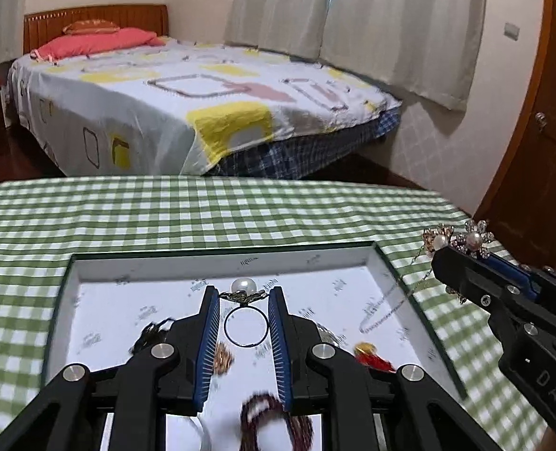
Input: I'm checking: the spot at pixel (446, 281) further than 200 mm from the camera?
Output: no
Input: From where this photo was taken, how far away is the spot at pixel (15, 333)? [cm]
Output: That's 17.0 cm.
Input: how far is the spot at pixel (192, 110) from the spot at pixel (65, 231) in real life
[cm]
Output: 30.6 cm or so.
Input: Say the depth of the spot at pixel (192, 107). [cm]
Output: About 49.7 cm from the camera.
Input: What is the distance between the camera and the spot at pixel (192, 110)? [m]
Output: Roughly 0.482 m.
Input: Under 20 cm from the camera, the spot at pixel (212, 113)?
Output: no
